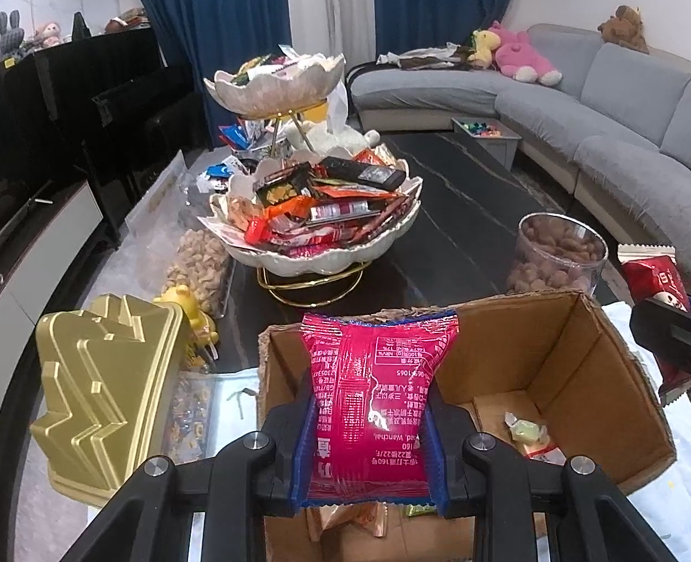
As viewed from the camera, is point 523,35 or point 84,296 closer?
point 84,296

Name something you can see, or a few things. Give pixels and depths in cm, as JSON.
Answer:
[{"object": "two-tier shell-shaped snack stand", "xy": [317, 226], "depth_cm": 37.4}, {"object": "pink snack packet", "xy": [373, 403], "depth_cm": 9.1}, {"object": "open cardboard box", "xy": [566, 359], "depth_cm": 23.1}, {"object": "gold tin", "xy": [102, 392], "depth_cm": 19.5}]

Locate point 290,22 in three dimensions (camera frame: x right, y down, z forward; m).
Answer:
(-0.396, -1.706, 1.753)

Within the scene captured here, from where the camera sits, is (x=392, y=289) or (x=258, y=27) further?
(x=258, y=27)

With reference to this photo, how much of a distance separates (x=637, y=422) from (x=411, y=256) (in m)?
0.376

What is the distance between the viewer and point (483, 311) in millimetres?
209

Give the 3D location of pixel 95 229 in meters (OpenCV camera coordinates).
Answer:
(-1.141, -0.242, 1.227)

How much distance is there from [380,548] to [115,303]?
0.307 m

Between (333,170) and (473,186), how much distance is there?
1.058 ft

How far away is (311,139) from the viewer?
66.3 centimetres

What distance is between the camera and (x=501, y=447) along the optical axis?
6.9cm

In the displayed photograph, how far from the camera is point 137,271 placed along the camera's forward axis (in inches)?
14.58

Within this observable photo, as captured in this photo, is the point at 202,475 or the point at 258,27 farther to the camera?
the point at 258,27

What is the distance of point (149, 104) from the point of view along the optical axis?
1.451m

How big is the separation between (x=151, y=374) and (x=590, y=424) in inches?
14.05

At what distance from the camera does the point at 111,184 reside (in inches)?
54.73

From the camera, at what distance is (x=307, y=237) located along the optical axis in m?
0.372

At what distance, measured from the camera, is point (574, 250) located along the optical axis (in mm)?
287
